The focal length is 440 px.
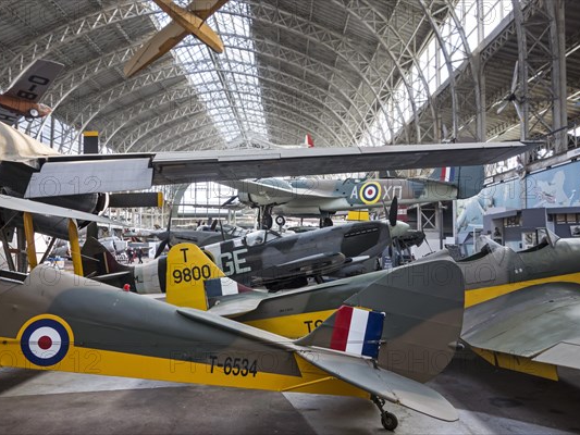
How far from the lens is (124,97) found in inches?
1413

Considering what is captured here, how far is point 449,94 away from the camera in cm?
2188

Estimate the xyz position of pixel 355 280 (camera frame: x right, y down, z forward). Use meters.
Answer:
(0.72, 0.69, 4.93)

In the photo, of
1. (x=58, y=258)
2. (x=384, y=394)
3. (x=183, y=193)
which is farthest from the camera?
(x=183, y=193)

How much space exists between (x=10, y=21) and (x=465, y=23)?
2062 cm

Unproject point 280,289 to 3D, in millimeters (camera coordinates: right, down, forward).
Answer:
(-231, 1679, 10295)

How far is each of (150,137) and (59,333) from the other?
155ft

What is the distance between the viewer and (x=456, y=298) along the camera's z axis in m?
3.47

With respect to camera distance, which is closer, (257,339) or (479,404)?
(257,339)

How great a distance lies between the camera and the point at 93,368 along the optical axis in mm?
3215

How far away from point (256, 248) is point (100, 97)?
92.9 feet

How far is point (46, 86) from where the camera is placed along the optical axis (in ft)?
37.2

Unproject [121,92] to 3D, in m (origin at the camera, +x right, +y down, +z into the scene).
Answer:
(-12.75, -9.41, 33.15)

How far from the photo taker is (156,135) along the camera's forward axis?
157 feet

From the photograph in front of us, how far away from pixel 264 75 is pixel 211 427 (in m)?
36.3

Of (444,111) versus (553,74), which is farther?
(444,111)

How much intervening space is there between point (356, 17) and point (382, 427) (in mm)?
21372

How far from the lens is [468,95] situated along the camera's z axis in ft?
69.2

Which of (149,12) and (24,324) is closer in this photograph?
(24,324)

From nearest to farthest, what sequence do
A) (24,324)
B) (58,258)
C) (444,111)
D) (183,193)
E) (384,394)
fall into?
(384,394)
(24,324)
(58,258)
(444,111)
(183,193)

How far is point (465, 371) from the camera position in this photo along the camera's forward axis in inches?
211

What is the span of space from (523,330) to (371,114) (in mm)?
32598

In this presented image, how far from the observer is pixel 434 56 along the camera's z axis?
22.6m
